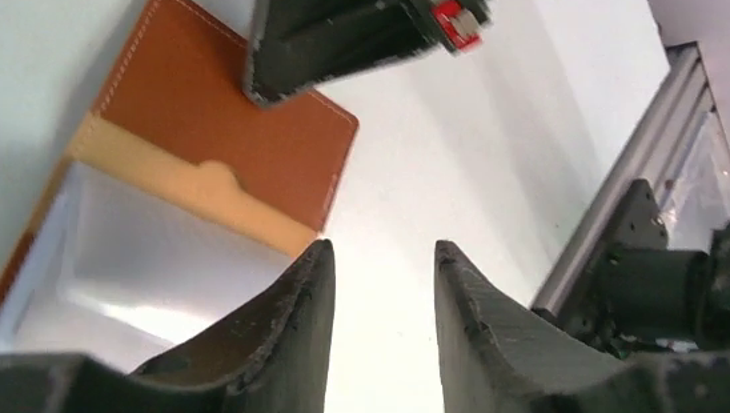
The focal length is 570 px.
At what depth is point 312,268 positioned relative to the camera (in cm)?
12.0

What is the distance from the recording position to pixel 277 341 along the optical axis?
0.083 metres

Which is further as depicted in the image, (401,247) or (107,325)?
(401,247)

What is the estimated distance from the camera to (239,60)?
0.754 feet

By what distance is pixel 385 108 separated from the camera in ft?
0.938

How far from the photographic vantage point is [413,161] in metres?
0.297

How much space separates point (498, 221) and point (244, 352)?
28.0 centimetres

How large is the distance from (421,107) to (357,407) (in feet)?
0.502

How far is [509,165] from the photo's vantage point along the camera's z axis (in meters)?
0.351

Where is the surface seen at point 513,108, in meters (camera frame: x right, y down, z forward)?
(0.094, -0.062, 0.356)

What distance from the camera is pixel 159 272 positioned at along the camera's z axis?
0.201 m

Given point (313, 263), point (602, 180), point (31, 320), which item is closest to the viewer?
point (313, 263)

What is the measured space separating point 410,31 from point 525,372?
5.80 inches

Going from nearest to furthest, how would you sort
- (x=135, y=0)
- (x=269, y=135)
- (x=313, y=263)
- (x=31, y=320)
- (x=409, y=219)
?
(x=313, y=263)
(x=31, y=320)
(x=135, y=0)
(x=269, y=135)
(x=409, y=219)

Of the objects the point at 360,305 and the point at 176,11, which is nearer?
the point at 176,11

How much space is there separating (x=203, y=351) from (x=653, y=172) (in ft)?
1.590

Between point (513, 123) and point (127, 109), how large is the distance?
0.235m

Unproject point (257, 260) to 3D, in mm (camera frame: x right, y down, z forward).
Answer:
(-42, 21, 227)

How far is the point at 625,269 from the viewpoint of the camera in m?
0.387

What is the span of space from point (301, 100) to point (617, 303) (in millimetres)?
267

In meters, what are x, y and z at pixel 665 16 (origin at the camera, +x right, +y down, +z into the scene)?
(0.310, -0.196, 0.568)

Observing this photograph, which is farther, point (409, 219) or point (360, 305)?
point (409, 219)

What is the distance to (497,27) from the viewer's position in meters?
0.350
